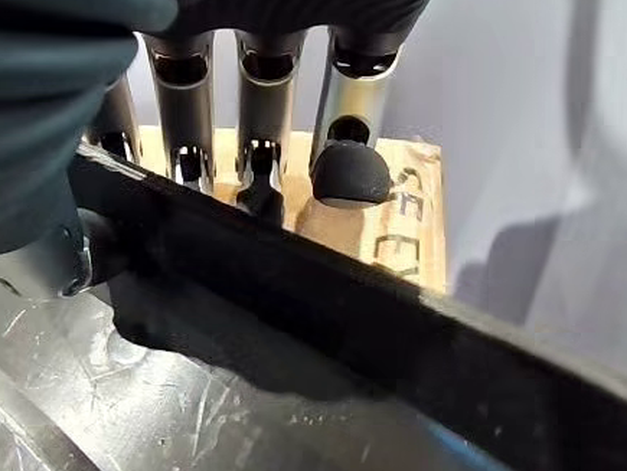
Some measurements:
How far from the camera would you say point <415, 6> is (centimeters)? about 8.5 cm
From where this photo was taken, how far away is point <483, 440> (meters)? about 0.113 m
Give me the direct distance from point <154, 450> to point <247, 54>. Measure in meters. about 0.096 m
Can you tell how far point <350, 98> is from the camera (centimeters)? about 11.8 cm
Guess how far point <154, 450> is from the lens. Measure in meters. about 0.095 m
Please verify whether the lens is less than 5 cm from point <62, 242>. no
